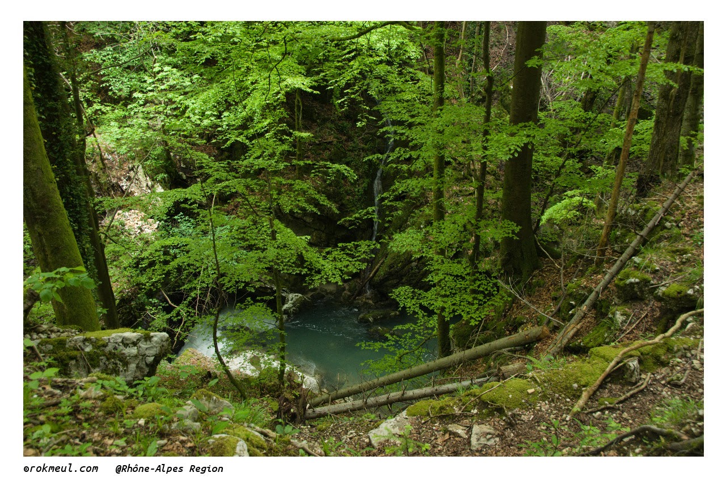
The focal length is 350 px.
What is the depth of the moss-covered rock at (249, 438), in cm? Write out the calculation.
Endpoints: (232, 425), (266, 455)
Physical size ~ 33.9 cm
Size in pixels = sqrt((266 - 232)**2 + (455 - 425)**2) = 45 px
Distance = focal length * physical size / size in pixels = 350 * 33.9 / 45 = 263.7 cm
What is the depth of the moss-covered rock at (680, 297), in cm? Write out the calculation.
Endpoints: (655, 296), (700, 296)
Physical size ~ 40.1 cm
Size in pixels = 700 - 655 = 45 px
Distance = focal length * physical size / size in pixels = 350 * 40.1 / 45 = 311.9 cm
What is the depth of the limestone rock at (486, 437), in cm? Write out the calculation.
Endpoints: (470, 438), (499, 438)
Physical size ~ 23.4 cm
Size in pixels = 499 - 470 = 29 px
Distance = focal length * physical size / size in pixels = 350 * 23.4 / 29 = 282.4 cm
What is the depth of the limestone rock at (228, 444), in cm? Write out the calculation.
Endpoints: (207, 448), (248, 448)
Physical size ~ 27.4 cm
Size in pixels = 248 - 207 = 41 px
Distance = focal length * physical size / size in pixels = 350 * 27.4 / 41 = 233.9 cm
